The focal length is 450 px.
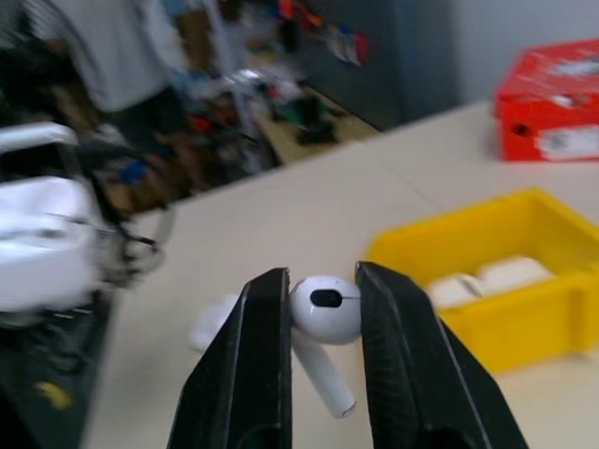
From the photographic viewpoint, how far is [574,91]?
536 mm

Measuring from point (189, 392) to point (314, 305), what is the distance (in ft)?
0.107

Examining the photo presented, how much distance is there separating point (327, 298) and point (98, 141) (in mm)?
220

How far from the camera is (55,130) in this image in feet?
0.803

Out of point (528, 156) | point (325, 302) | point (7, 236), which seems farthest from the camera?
point (528, 156)

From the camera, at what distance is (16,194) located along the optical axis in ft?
0.571

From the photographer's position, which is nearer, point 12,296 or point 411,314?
point 411,314

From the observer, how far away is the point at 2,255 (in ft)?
0.531

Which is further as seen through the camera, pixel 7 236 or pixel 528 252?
pixel 528 252

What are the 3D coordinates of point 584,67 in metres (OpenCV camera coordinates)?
(0.357, -0.198, 0.569)

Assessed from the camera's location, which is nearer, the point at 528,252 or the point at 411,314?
the point at 411,314

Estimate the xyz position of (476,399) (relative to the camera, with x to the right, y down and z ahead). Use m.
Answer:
(0.025, 0.024, 0.062)

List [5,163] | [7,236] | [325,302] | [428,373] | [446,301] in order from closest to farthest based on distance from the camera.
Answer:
[428,373]
[325,302]
[7,236]
[5,163]
[446,301]

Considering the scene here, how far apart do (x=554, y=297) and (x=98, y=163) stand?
0.292 m

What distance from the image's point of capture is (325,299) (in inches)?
3.60

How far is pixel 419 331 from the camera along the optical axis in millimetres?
70

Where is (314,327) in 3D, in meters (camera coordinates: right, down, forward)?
(0.003, 0.021, 0.090)

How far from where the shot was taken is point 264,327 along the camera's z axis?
72 mm

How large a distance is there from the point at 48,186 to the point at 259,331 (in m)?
0.147

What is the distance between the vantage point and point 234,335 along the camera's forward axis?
7.1cm

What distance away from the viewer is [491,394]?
63mm

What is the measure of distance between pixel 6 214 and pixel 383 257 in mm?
283

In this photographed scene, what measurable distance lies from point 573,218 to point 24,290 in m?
0.358
